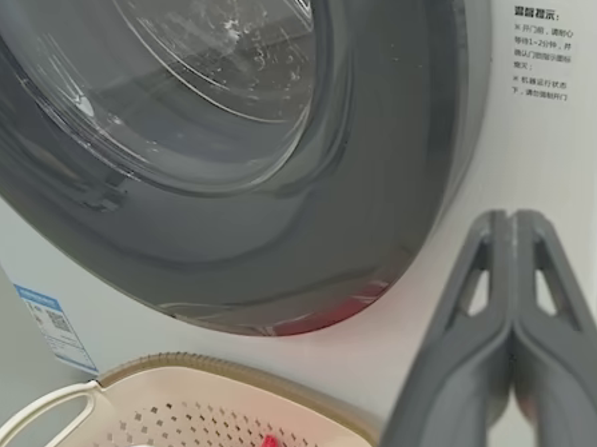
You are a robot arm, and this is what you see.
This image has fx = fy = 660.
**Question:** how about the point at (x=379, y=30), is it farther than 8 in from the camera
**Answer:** Yep.

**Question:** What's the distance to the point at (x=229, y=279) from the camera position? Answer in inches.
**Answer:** About 18.9 in.

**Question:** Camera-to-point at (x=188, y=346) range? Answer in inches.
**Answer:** About 24.2 in.

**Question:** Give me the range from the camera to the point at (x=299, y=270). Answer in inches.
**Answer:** About 16.9 in.

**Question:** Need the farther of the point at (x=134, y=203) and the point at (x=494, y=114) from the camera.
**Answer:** The point at (x=134, y=203).

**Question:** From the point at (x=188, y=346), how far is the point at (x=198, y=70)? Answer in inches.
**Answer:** About 9.6 in.

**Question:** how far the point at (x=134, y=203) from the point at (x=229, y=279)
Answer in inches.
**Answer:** About 4.0 in.

